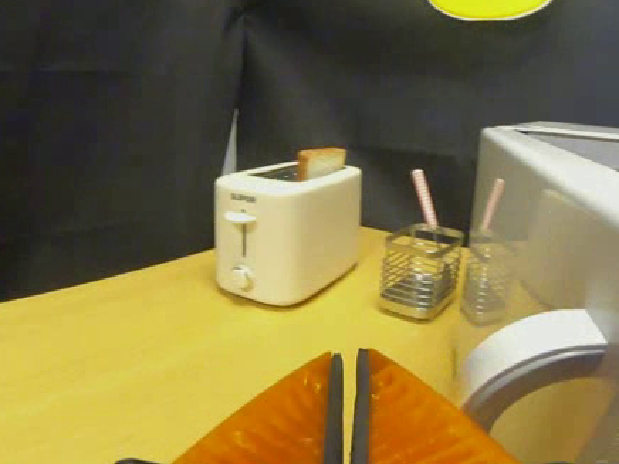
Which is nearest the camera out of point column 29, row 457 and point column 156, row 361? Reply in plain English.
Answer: Comparing how far point column 29, row 457 and point column 156, row 361 are from the camera, the nearer is point column 29, row 457.
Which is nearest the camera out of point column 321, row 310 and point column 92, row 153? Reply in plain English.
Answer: Comparing how far point column 321, row 310 and point column 92, row 153 are from the camera, the nearer is point column 321, row 310.
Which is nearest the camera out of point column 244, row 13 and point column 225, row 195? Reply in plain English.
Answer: Comparing how far point column 244, row 13 and point column 225, row 195 are from the camera, the nearer is point column 225, row 195.
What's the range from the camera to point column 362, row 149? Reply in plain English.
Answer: From the look of it, point column 362, row 149 is 877 mm from the camera.
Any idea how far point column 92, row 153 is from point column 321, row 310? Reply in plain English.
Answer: Point column 92, row 153 and point column 321, row 310 sit about 581 mm from each other.
